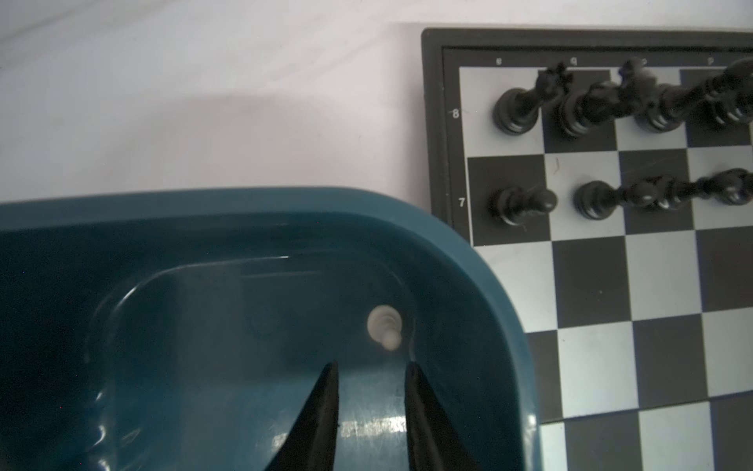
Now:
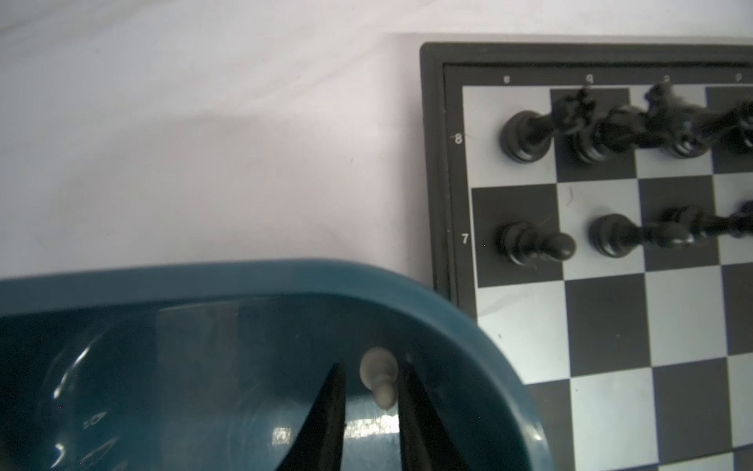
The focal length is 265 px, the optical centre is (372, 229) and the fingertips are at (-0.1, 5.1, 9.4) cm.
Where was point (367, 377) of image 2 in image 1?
[373, 328]
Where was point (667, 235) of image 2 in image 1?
[639, 193]
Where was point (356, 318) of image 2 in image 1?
[363, 277]
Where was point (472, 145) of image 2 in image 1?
[468, 119]
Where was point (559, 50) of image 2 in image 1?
[545, 35]
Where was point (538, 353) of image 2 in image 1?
[528, 306]
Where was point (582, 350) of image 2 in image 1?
[568, 304]
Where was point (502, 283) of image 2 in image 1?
[496, 242]
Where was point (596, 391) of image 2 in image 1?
[581, 342]
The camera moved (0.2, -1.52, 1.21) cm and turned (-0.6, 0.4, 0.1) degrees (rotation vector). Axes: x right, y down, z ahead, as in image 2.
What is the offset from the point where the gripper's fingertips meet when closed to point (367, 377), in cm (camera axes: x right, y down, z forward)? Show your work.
Match in image 1: (373, 328)
Lens distortion: small
Corrected for the turn = (373, 328) rotated by (0.6, -0.4, -0.1) degrees = (371, 325)
Shift in y = 325 - 377 = -52 px
Pixels from centre = 325 - 229 = 96 px
Depth = (focal length * move down - pixels from centre * move ahead) / shift = (265 * (-1.52) - 96 * 1.21) / (-52) = (-402.8 - 116.16) / (-52) = -518.96 / (-52) = 10.0 cm
Right of the camera: about -0.2 cm
Down from the camera: about 5.2 cm
From the fingertips = (right, down, depth) - fingertips = (-0.2, 5.2, 10.0) - (-0.1, 5.1, 9.4) = (-0.1, 0.1, 0.6) cm
Between the fingers? yes
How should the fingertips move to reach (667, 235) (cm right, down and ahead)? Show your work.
Match in image 1: (639, 193)
Lens distortion: small
Corrected for the turn = (639, 193) rotated by (0.6, -0.4, -0.1) degrees = (636, 190)
Shift in y = 190 - 235 = -45 px
Pixels from centre = 190 - 229 = -39 px
Depth = (focal length * move down - pixels from centre * move ahead) / shift = (265 * (-1.52) - (-39) * 1.21) / (-45) = (-402.8 - (-47.19)) / (-45) = -355.61 / (-45) = 7.9 cm
Right of the camera = (x - centre x) * depth / focal length = (667 - 372) * 7.9 / 265 = 8.8 cm
Down from the camera = (y - centre y) * depth / focal length = (235 - 229) * 7.9 / 265 = 0.2 cm
From the fingertips = (right, down, depth) - fingertips = (8.8, 0.2, 7.9) - (-0.1, 5.1, 9.4) = (8.9, -4.9, -1.5) cm
Between the fingers? no
